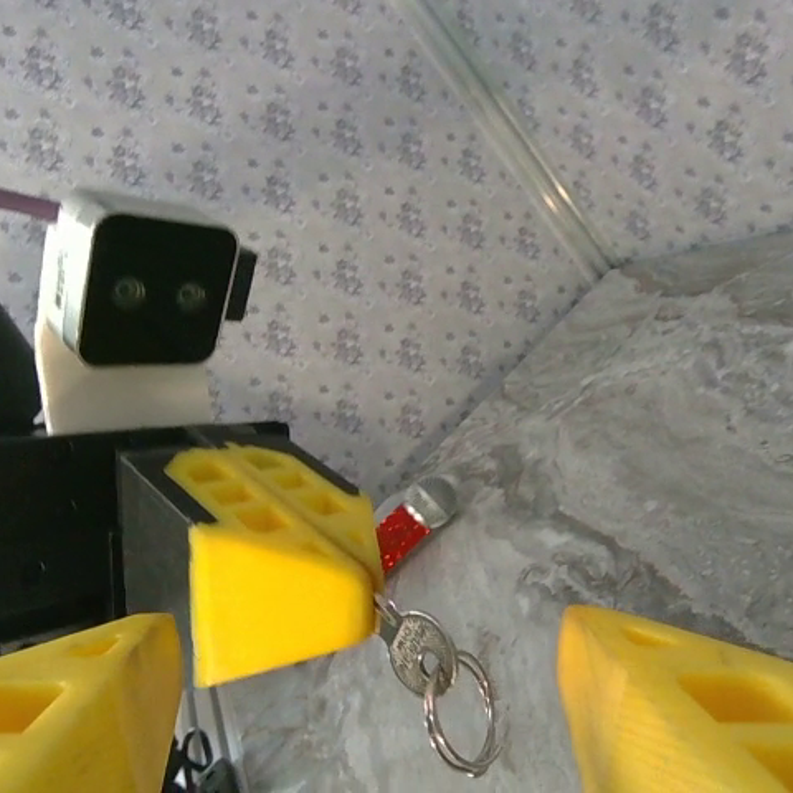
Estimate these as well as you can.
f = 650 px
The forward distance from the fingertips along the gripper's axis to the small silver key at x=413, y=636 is 2 cm.
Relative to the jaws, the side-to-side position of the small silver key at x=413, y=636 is 1 cm right.
